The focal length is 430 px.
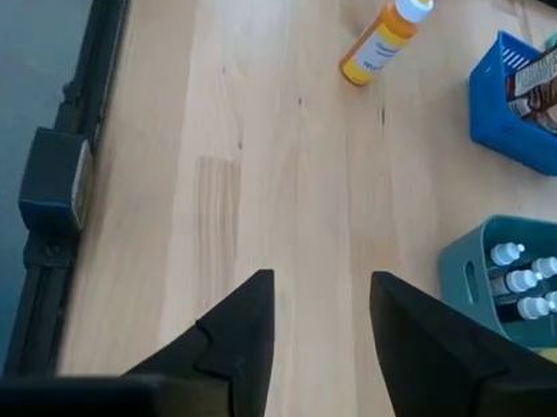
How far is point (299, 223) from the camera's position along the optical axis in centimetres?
33.4

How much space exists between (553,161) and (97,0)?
45.3 cm

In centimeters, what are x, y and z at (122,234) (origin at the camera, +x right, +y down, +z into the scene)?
(-10.1, 1.7, 28.1)

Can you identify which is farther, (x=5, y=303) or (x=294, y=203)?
(x=5, y=303)

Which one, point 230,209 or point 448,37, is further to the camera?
point 448,37

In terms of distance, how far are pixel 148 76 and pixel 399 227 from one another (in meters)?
0.237

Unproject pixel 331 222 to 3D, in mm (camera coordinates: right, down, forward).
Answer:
(43, 11, 346)

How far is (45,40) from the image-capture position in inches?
47.15

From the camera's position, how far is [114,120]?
0.307 m

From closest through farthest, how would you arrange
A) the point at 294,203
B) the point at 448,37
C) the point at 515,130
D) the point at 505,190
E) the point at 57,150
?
the point at 57,150 < the point at 294,203 < the point at 515,130 < the point at 505,190 < the point at 448,37

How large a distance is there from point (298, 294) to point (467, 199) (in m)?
0.211

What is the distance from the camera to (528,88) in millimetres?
422

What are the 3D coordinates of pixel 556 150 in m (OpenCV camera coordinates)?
(0.278, -0.058, 0.425)

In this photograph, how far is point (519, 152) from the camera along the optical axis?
0.440 metres

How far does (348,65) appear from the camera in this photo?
398 millimetres

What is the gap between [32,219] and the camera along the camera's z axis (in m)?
0.231

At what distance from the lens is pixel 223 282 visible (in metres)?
0.295

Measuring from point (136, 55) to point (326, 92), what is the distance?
6.46 inches

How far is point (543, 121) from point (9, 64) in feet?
4.047

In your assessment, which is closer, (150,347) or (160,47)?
(150,347)

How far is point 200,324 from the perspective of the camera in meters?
0.074

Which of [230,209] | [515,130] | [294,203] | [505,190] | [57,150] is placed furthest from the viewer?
[505,190]

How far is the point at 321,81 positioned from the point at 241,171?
0.419ft
